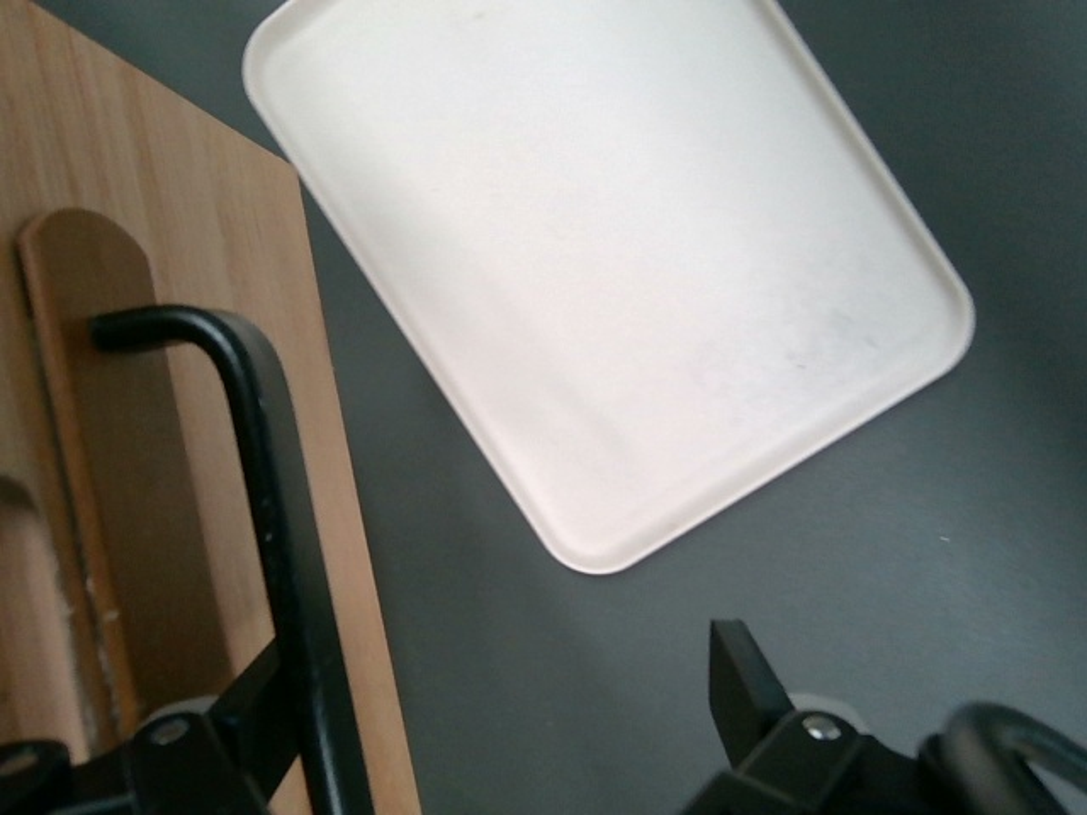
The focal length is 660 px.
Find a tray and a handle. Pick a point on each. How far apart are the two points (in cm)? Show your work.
Tray: at (612, 255), depth ≈ 37.7 cm
Handle: at (274, 493), depth ≈ 12.0 cm
Offset in the image plane ≈ 13.5 cm
Depth offset = 37.7 − 12.0 = 25.7 cm
Total distance = √(offset in the image plane² + depth offset²) = √(13.5² + 25.7²) = 29.0 cm
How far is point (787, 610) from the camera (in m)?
0.385
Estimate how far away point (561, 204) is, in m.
0.378
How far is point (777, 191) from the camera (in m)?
0.363
